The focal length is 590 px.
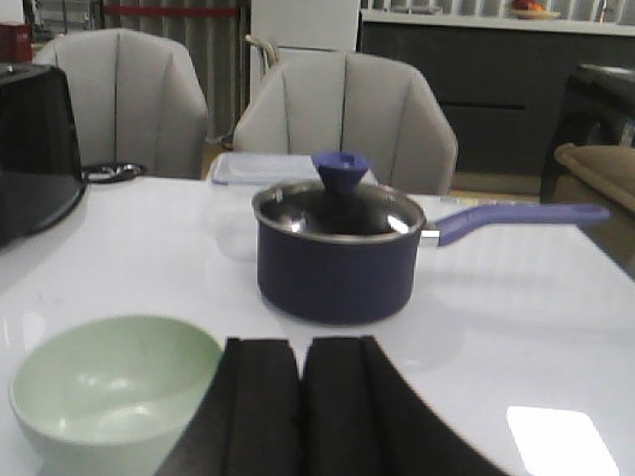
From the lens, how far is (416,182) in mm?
1315

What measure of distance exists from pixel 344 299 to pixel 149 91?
45.77 inches

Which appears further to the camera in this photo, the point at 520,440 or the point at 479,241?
the point at 479,241

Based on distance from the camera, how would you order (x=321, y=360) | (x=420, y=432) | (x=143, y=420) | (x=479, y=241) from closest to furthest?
(x=420, y=432), (x=321, y=360), (x=143, y=420), (x=479, y=241)

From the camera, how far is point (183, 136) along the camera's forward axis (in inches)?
58.05

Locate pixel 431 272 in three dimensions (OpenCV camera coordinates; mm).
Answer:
(130, 39, 686)

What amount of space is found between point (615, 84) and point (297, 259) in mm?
1735

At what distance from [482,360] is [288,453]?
475mm

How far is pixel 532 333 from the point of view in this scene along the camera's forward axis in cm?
57.6

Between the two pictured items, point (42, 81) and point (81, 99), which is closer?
point (42, 81)

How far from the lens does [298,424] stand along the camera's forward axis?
9.1 centimetres

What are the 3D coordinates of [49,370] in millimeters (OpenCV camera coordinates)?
(-185, 92, 407)

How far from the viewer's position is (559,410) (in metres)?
0.470

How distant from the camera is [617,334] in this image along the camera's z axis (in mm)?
586

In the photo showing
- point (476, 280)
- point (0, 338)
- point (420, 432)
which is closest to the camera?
point (420, 432)

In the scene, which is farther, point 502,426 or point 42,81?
point 42,81

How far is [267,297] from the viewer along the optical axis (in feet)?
1.946

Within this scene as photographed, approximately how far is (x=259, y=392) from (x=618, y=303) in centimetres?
64.1

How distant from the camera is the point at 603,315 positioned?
2.034 feet

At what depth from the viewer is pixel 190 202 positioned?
84.4 centimetres

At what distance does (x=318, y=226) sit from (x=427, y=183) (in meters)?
0.789

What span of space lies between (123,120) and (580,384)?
1345mm

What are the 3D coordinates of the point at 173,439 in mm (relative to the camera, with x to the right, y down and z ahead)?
(-84, 118, 348)
